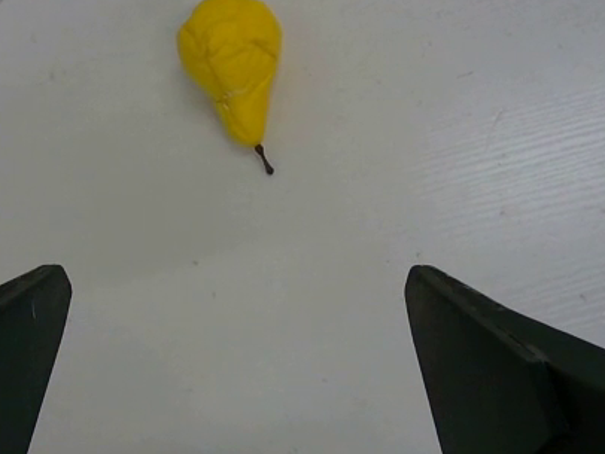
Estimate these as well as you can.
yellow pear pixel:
(231, 58)
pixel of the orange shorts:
Not in view.
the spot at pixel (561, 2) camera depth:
36.5 cm.
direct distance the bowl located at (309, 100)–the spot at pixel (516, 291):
Not in this picture.
